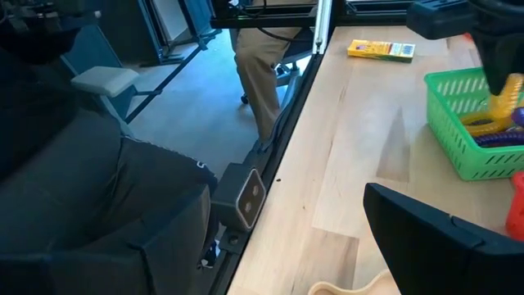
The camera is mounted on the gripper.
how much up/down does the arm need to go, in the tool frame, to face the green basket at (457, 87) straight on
Just 1.7 centimetres up.
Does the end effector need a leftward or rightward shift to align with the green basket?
Right.
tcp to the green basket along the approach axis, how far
Something like 19.2 centimetres.
